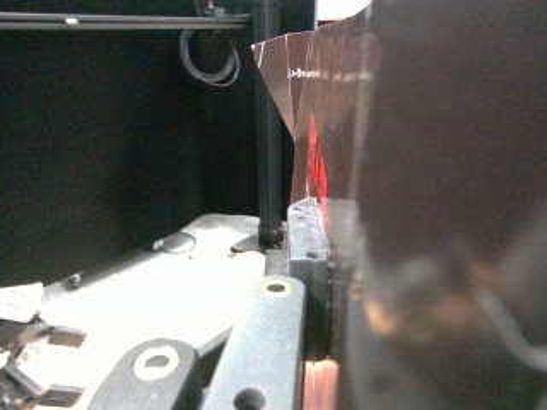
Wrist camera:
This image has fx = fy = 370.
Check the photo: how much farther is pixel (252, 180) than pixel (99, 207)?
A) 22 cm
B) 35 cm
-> B) 35 cm
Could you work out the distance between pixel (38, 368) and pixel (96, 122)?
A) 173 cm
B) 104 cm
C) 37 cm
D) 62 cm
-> B) 104 cm
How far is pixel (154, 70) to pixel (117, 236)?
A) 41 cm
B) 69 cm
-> B) 69 cm
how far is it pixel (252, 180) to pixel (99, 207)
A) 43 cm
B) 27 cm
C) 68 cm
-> C) 68 cm
